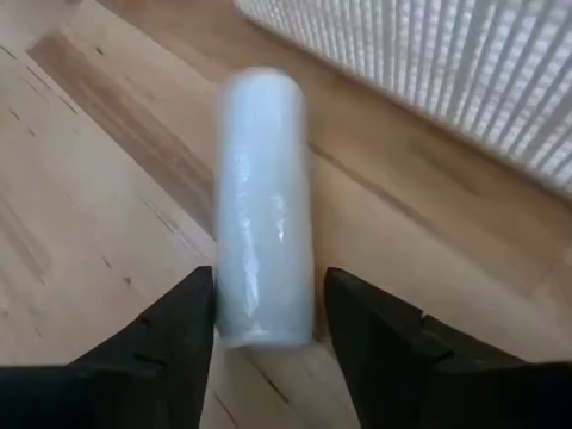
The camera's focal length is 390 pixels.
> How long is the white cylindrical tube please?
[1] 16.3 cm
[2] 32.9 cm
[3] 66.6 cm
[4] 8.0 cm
4
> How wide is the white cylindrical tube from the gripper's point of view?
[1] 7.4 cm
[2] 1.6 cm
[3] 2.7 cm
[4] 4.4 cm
3
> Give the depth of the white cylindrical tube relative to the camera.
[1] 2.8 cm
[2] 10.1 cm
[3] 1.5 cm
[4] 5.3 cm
2
